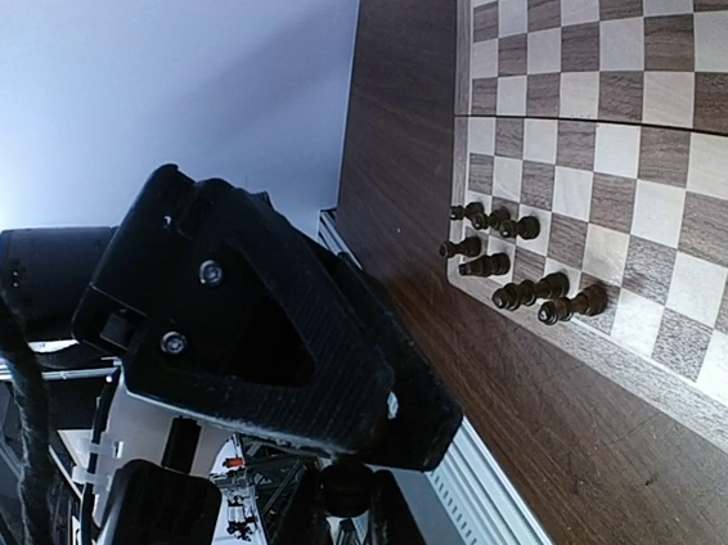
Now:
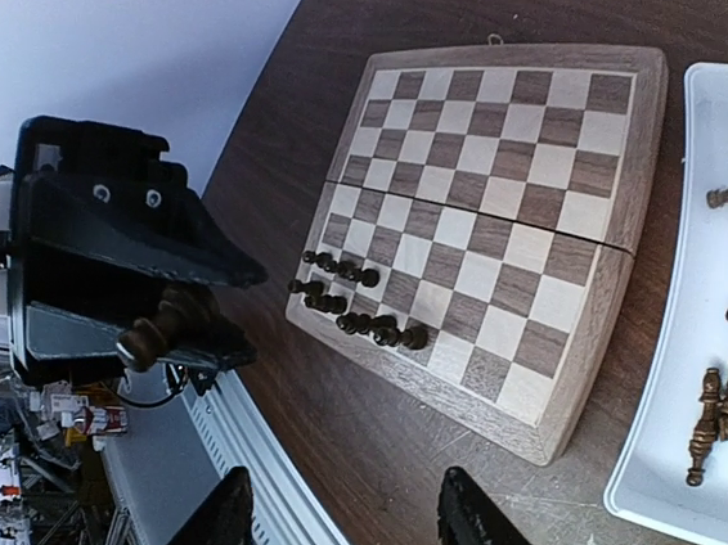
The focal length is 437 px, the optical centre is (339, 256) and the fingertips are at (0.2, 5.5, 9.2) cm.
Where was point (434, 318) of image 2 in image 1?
[611, 272]
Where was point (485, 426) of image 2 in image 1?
[684, 411]
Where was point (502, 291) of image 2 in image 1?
[691, 231]
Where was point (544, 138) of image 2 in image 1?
[701, 3]
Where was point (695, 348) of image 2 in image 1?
out of view
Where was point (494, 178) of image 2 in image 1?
[651, 73]
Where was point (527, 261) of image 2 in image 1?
[719, 186]
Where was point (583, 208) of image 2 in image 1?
out of view
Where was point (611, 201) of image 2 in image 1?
out of view
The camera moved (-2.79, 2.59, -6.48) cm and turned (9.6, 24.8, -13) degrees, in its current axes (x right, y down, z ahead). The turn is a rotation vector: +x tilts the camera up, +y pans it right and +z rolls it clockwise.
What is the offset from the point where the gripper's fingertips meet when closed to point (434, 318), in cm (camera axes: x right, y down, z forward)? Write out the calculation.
In image 1: (611, 272)
Lens distortion: too large to triangulate
Depth by eye ≈ 31.3 cm
Right of the camera = (x - centre x) × depth / focal length = (434 - 339) × 31.3 / 437 = 6.8 cm
Down from the camera = (y - centre y) × depth / focal length = (318 - 256) × 31.3 / 437 = 4.4 cm
From the fingertips = (right, down, depth) - fingertips = (6.8, 4.4, 31.3) - (0.2, 5.5, 9.2) = (6.6, -1.1, 22.1) cm
Between the fingers? no
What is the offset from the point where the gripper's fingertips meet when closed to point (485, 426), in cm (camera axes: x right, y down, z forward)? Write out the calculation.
In image 1: (684, 411)
Lens distortion: too large to triangulate
Depth by eye ≈ 26.6 cm
Right of the camera ≈ 9.8 cm
Down from the camera ≈ 11.3 cm
From the fingertips = (right, down, depth) - fingertips = (9.8, 11.3, 26.6) - (0.2, 5.5, 9.2) = (9.6, 5.8, 17.4) cm
Between the fingers? no
